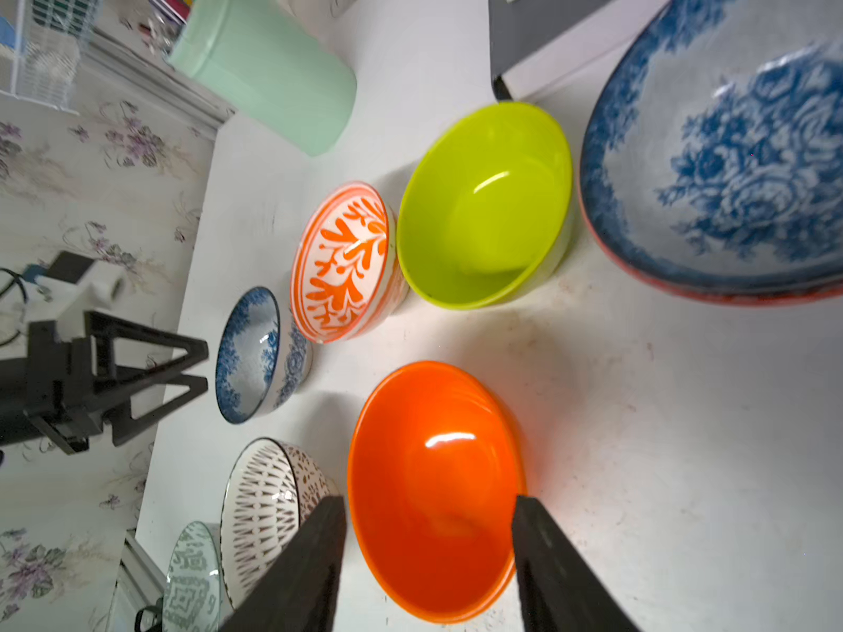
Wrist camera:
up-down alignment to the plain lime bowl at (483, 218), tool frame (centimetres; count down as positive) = -3.6
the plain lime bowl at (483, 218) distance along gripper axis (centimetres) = 17.7
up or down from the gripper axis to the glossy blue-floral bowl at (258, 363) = down
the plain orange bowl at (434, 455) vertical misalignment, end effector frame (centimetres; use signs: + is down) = 8.4
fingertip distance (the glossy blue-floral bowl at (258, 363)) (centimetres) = 32.7
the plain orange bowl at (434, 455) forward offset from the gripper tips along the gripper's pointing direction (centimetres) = 9.8
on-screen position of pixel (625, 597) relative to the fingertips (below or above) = below
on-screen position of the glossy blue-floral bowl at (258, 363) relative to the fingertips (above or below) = above
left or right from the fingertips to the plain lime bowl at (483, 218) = right
